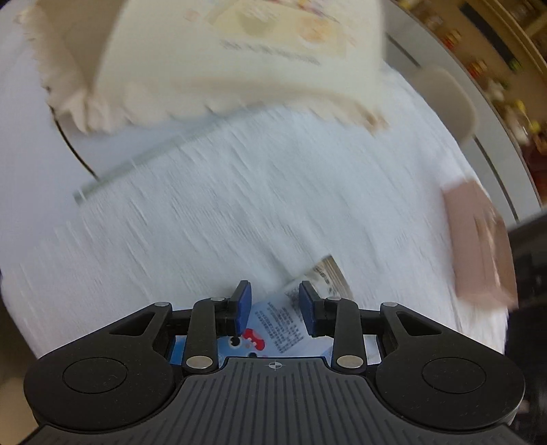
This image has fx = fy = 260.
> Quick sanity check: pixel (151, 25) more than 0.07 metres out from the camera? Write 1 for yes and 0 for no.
1
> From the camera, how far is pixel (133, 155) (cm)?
Around 17.5 centimetres.
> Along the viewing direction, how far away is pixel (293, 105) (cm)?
About 27.1 centimetres from the camera.
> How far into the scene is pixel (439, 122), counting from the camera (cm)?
It's about 58.5 centimetres away.
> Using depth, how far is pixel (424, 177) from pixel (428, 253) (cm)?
I get 14.6 centimetres.
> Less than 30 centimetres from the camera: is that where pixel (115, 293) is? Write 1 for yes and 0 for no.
1
